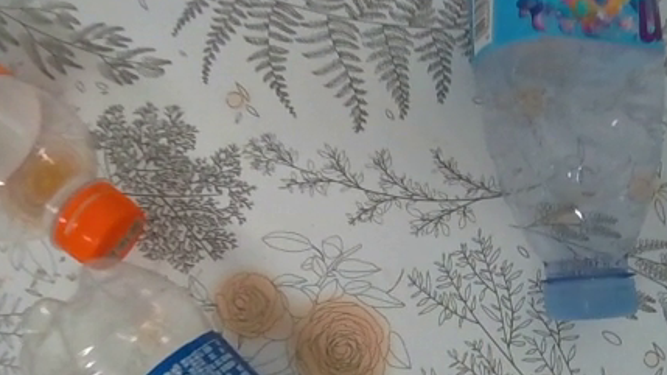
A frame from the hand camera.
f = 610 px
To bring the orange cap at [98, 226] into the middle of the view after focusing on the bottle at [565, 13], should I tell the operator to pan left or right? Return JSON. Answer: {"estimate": "left"}
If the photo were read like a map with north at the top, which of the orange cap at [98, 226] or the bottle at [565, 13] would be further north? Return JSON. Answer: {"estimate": "the bottle"}
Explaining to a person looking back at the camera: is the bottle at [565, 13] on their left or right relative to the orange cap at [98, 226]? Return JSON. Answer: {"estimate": "left"}
